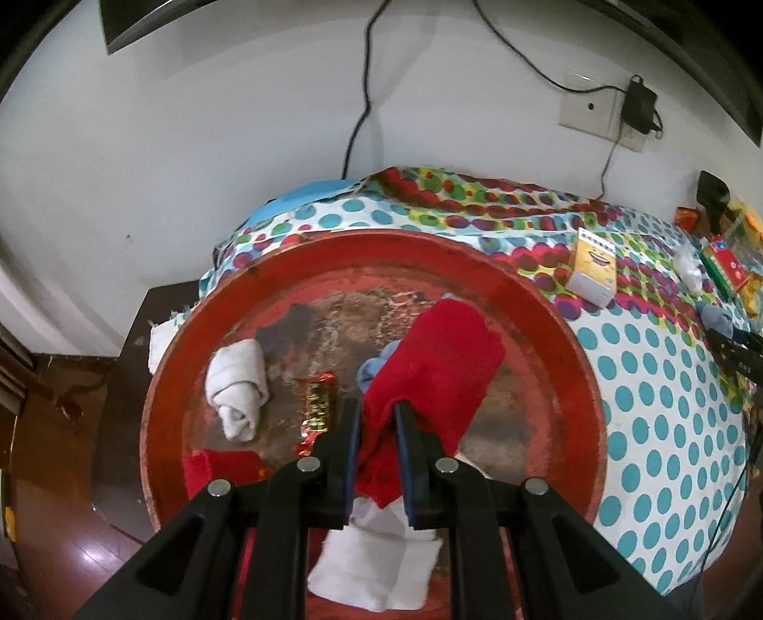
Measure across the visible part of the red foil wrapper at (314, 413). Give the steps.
True span: about 1.9 cm
Opposite edges: (304, 412), (334, 415)
Span in pixels = sqrt((334 - 304)^2 + (415 - 412)^2) = 30 px
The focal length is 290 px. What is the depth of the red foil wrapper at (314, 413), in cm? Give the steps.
Depth = focal length * true span / span in pixels = 290 * 1.9 / 30 = 18.4 cm
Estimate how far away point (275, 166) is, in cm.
33.6
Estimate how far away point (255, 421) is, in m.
0.178
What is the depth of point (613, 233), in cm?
29.8
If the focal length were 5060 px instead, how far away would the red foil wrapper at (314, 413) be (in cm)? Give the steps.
Depth = focal length * true span / span in pixels = 5060 * 1.9 / 30 = 320.5 cm
